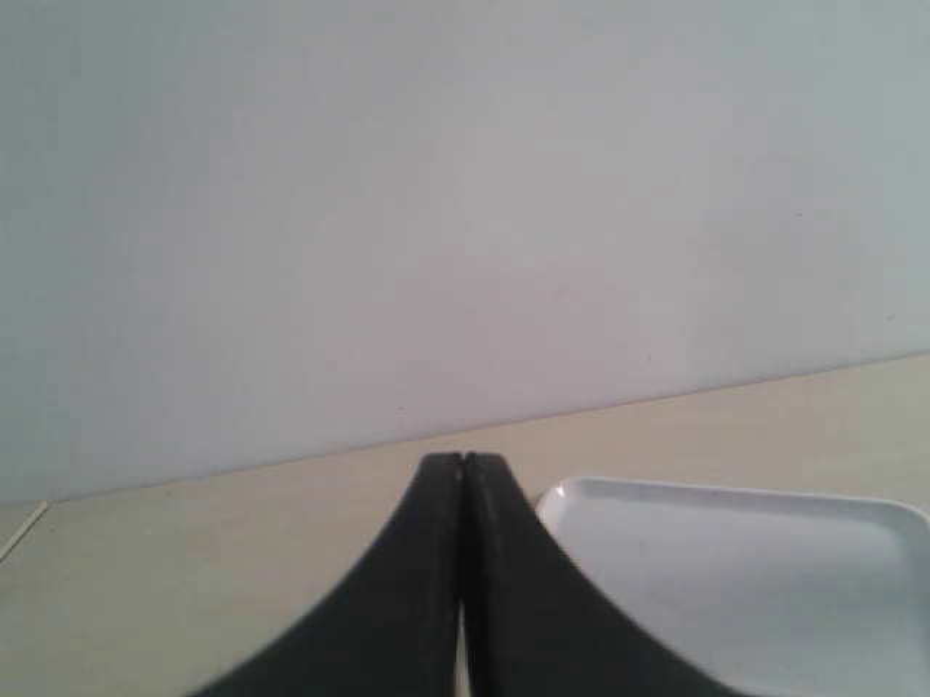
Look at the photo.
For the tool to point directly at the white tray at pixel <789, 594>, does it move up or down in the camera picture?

down

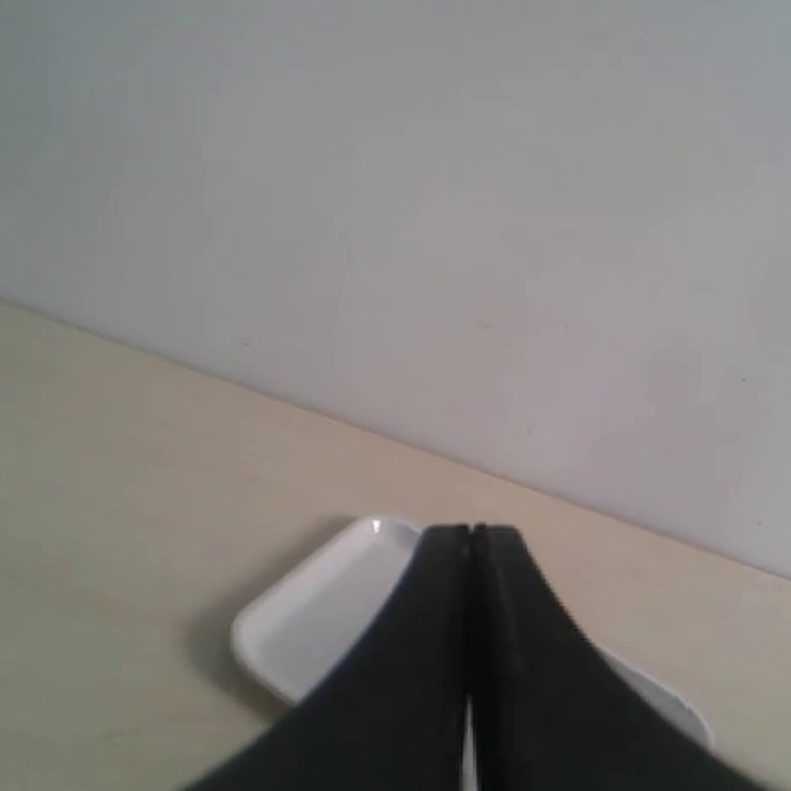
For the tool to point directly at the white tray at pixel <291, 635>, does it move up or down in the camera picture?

down

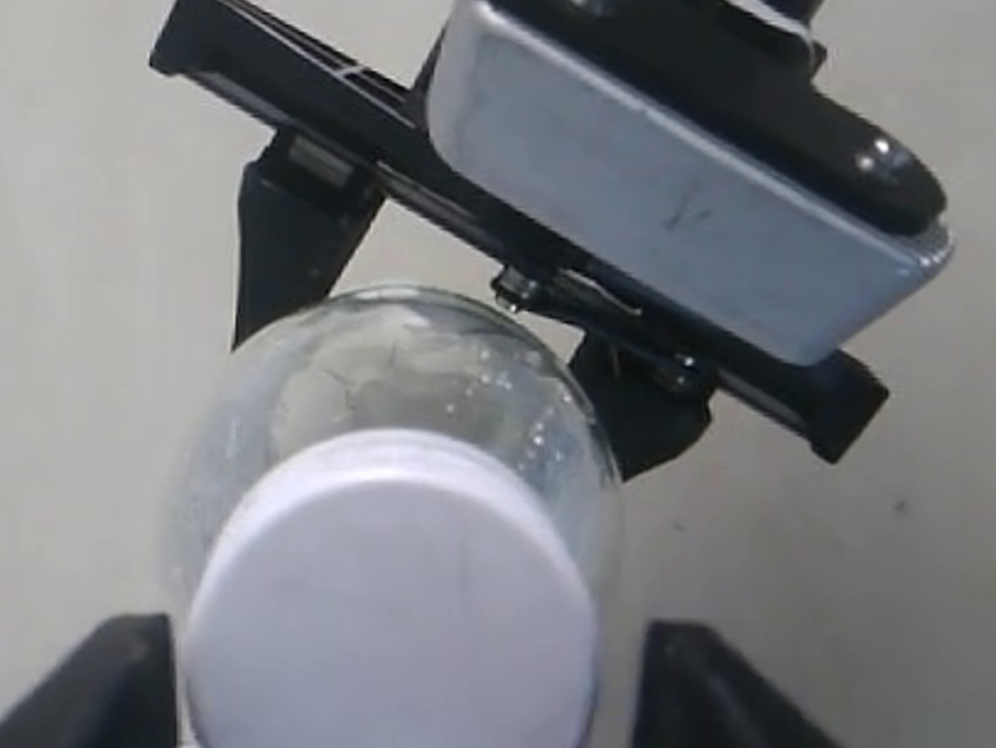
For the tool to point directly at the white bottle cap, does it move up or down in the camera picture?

up

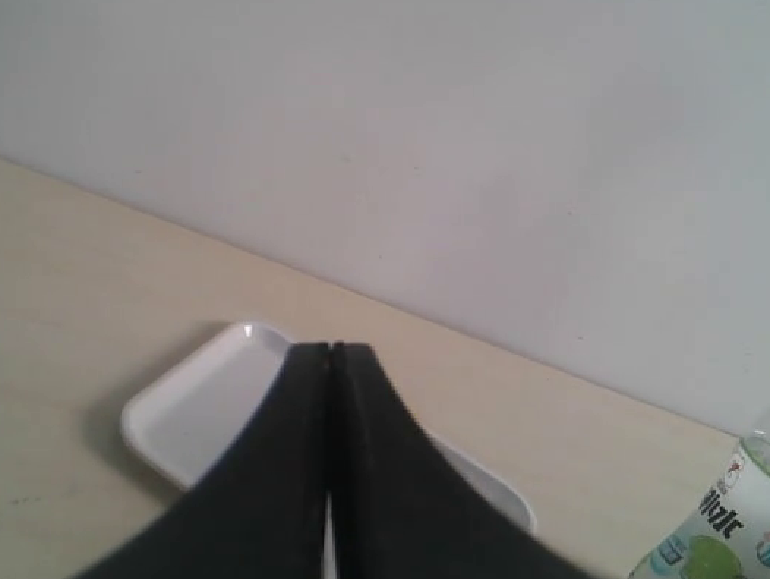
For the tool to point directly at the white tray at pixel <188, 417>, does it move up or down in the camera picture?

down

